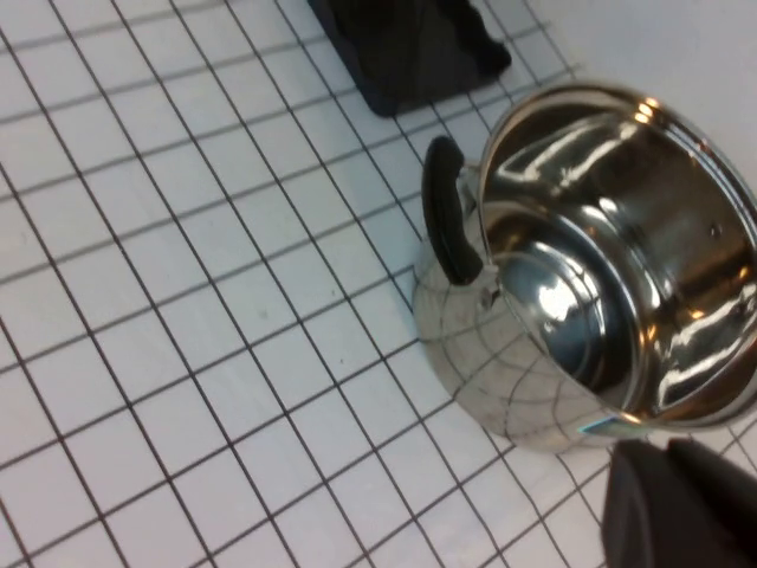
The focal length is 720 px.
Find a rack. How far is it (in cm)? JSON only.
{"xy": [414, 53], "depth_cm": 57.0}
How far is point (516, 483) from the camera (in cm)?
48.1
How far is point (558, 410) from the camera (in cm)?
40.9
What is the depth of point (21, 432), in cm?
38.8
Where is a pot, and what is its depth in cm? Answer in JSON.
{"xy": [591, 271], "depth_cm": 51.8}
